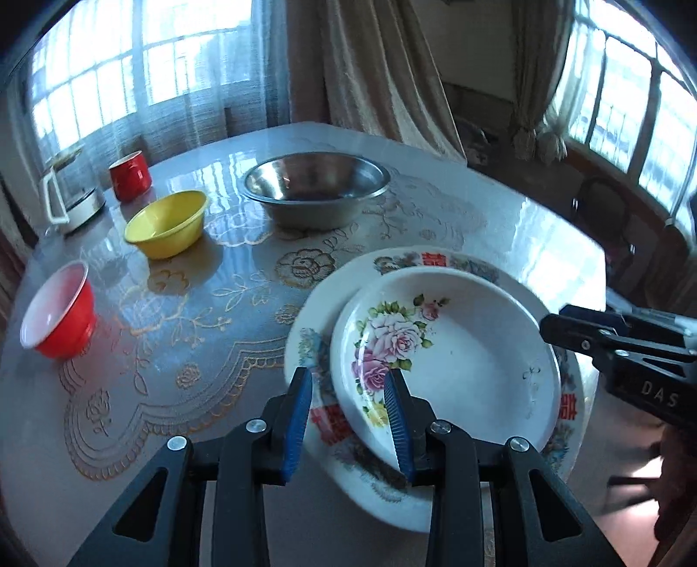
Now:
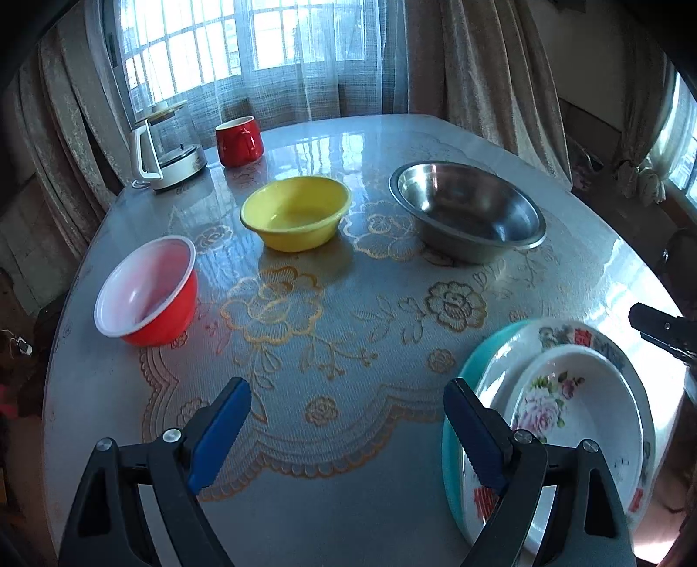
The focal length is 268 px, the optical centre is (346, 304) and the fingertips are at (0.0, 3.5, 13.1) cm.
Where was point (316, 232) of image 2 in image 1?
[179, 234]
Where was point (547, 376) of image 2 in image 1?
[397, 301]
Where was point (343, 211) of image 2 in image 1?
[200, 212]
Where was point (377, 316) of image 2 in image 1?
[232, 291]
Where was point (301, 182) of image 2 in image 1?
[173, 198]
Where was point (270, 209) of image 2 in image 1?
[147, 225]
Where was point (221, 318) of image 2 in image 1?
[114, 322]
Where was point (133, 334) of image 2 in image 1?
[43, 343]
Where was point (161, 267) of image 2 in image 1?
[66, 290]
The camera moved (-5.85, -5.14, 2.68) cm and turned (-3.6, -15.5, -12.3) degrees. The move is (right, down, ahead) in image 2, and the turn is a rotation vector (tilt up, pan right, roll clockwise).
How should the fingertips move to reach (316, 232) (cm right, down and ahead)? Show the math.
Same point in image 1: (179, 234)
Lens distortion: too large to triangulate
Depth: about 23.4 cm
Right of the camera: about -2.7 cm
Down from the camera: about -6.5 cm
From the fingertips = (right, down, depth) - fingertips = (-2.7, -6.5, 23.4) - (0.0, 3.5, 13.1) = (-2.7, -10.0, 10.3) cm
Would closing now pinch that exact spot? no
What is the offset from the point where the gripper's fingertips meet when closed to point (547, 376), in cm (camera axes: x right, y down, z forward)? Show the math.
Same point in image 1: (397, 301)
Lens distortion: too large to triangulate
Depth: about 14.7 cm
Right of the camera: about 14.5 cm
Down from the camera: about 5.1 cm
From the fingertips = (right, down, depth) - fingertips = (14.5, 5.1, 14.7) - (0.0, 3.5, 13.1) = (14.5, 1.6, 1.6) cm
Would closing now pinch that exact spot? no
